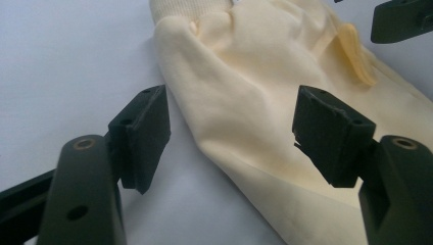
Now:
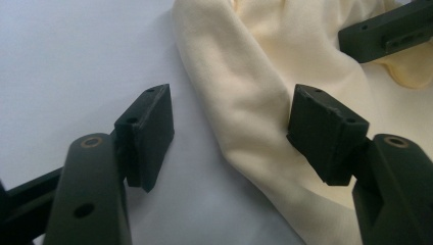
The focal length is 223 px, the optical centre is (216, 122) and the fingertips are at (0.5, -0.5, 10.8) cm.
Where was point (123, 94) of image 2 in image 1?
[113, 103]
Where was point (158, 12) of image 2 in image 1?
[142, 40]
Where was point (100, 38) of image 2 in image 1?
[96, 60]
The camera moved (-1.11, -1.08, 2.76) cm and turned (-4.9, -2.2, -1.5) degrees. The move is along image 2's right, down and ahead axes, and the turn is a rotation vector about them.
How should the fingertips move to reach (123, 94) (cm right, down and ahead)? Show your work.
Match in image 1: (113, 103)
Lens distortion: small
Without the rotation = (113, 103) rotated by (4.9, 2.2, 1.5) degrees = (123, 82)
Disparity in y = 82 − 94 = -12 px
Pixels from centre = 82 − 122 = -40 px
Depth = (focal length × move down − pixels from centre × move ahead) / disparity = (223 × (-1.08) − (-40) × 2.76) / (-12) = (-240.84 − (-110.4)) / (-12) = -130.44 / (-12) = 10.9 cm
Right of the camera = (x − centre x) × depth / focal length = (123 − 216) × 10.9 / 223 = -4.5 cm
Down from the camera = (y − centre y) × depth / focal length = (94 − 122) × 10.9 / 223 = -1.4 cm
Offset = (right, down, depth) − fingertips = (-4.5, -1.4, 10.9) − (0.5, -0.5, 10.8) = (-5.0, -0.9, 0.1) cm
Between the fingers? no
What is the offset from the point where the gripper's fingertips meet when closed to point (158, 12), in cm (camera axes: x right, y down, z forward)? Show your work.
Match in image 1: (142, 40)
Lens distortion: small
Without the rotation = (142, 40) rotated by (4.9, 2.2, 1.5) degrees = (151, 17)
Disparity in x = 151 − 158 = -7 px, too small to triangulate
Depth by eye ≈ 12.8 cm
Right of the camera = (x − centre x) × depth / focal length = (158 − 216) × 12.8 / 223 = -3.3 cm
Down from the camera = (y − centre y) × depth / focal length = (12 − 122) × 12.8 / 223 = -6.3 cm
Offset = (right, down, depth) − fingertips = (-3.3, -6.3, 12.8) − (0.5, -0.5, 10.8) = (-3.8, -5.8, 2.0) cm
Between the fingers? no
